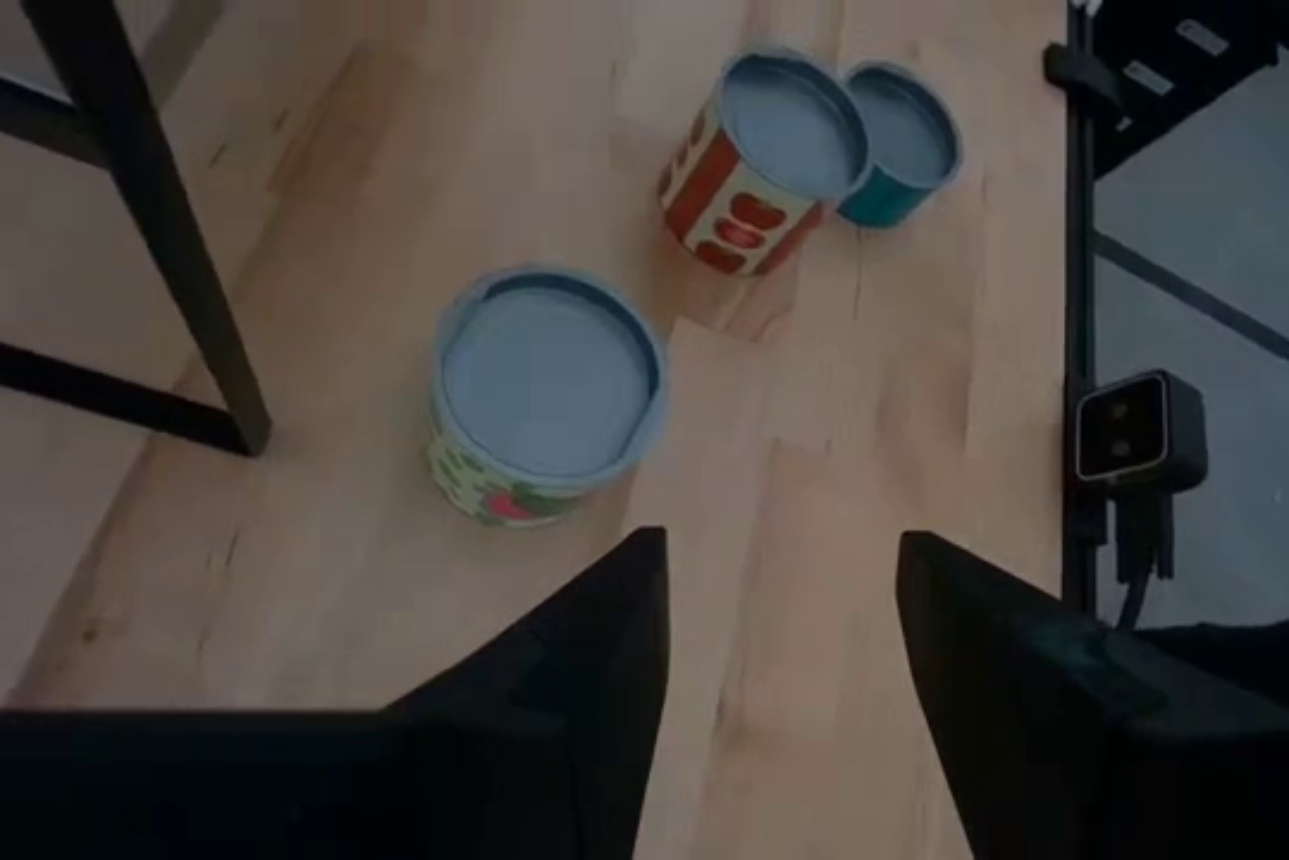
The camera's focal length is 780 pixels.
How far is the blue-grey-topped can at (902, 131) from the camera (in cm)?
34.7
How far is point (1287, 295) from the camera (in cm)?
217.9
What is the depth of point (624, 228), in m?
0.30
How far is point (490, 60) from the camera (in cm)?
29.8
